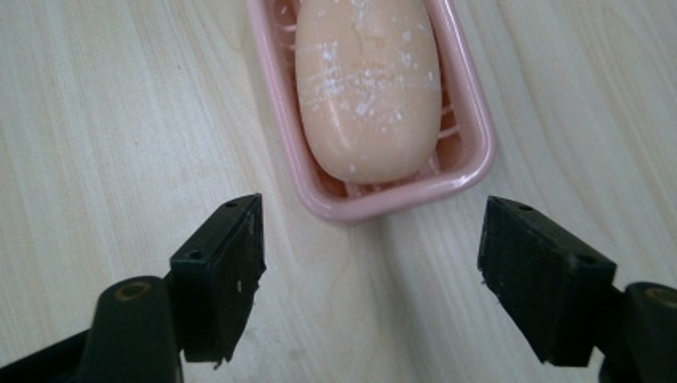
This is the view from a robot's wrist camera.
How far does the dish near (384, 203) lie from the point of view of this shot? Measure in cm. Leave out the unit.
13.8

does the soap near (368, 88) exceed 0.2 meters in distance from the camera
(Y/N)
N

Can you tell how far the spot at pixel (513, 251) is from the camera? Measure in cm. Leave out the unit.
7.9

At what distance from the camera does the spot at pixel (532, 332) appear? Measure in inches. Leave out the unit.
2.9

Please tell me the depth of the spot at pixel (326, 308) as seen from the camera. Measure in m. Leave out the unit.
0.167

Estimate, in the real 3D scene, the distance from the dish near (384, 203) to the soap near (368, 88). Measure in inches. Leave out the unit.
1.8

